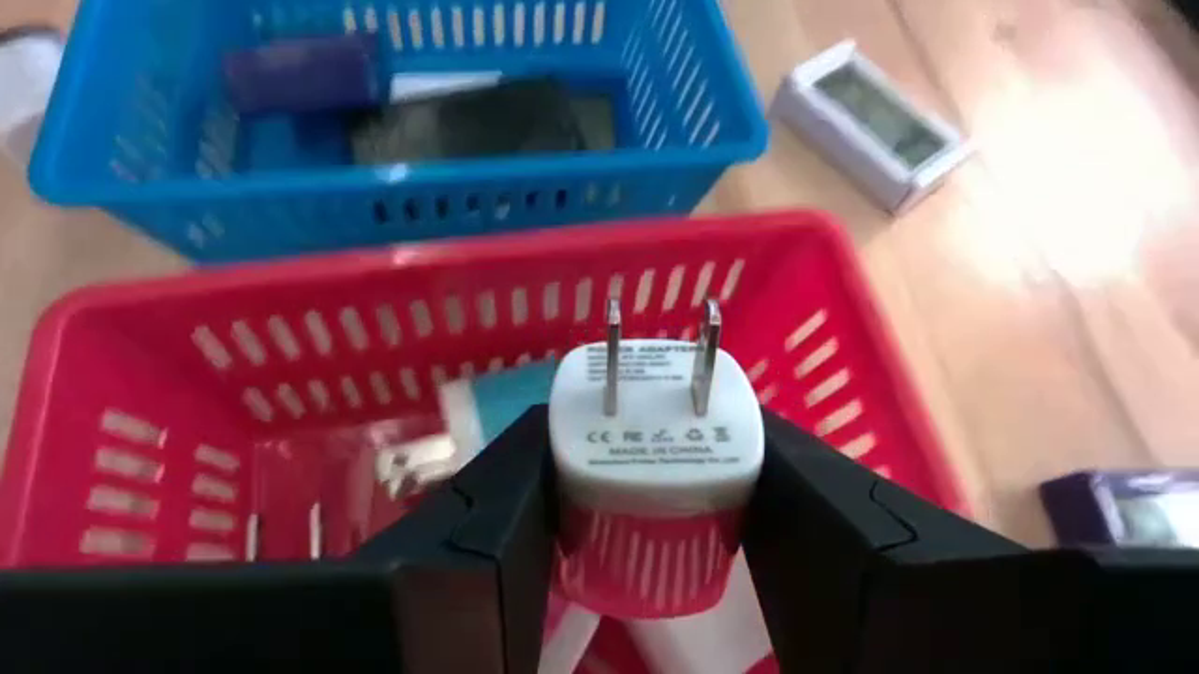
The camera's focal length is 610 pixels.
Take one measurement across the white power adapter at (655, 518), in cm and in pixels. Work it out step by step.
True size: about 4.3 cm
Opposite edges: (655, 339), (655, 618)
Size in pixels = 618 - 339 = 279 px
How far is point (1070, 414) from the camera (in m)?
0.18
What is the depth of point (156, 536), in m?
0.11
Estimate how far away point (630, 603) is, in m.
0.09
